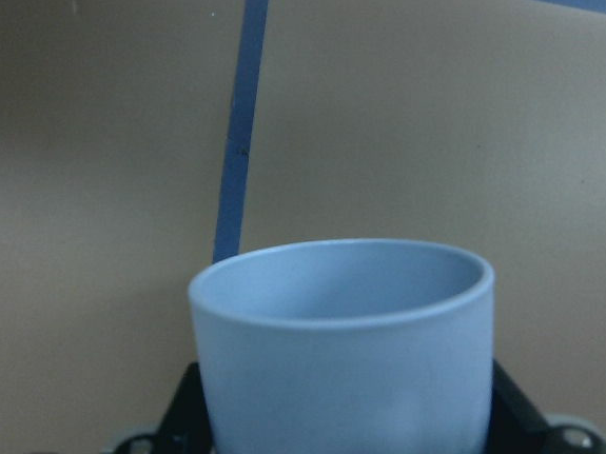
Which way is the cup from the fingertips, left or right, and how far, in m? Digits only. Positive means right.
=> -0.003
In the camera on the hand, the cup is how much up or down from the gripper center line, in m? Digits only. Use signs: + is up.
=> 0.030
